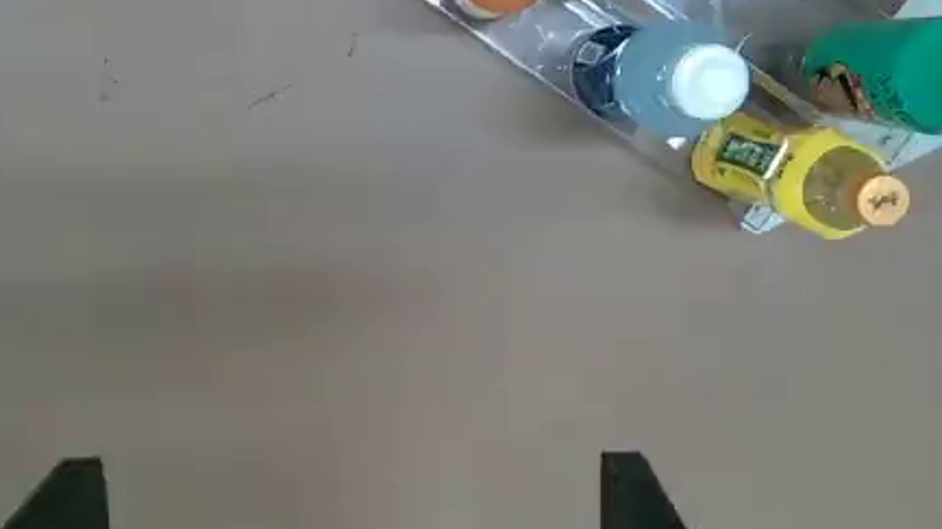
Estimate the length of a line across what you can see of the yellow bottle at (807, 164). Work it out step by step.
Real span ~ 5.7 cm
Edge pixels: (785, 216), (822, 130)
Span in the image = sqrt((822 - 785)**2 + (216 - 130)**2) = 94 px
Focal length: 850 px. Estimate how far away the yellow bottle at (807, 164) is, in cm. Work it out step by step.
Depth = focal length * real span / span in the image = 850 * 5.7 / 94 = 51.5 cm
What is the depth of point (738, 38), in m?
0.604
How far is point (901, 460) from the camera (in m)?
0.704
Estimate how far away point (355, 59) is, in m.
0.661
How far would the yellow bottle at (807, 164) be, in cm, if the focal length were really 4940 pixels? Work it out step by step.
Depth = focal length * real span / span in the image = 4940 * 5.7 / 94 = 299.6 cm
